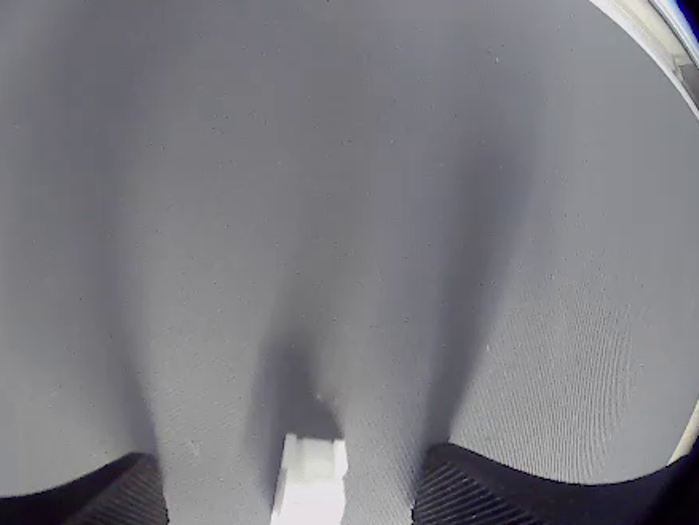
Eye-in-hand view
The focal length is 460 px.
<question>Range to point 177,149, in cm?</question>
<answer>7.9cm</answer>
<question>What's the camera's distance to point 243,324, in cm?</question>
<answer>8.1cm</answer>
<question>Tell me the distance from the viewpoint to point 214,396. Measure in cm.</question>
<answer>8.1cm</answer>
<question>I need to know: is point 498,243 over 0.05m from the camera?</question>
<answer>yes</answer>
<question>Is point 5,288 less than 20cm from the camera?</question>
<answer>yes</answer>
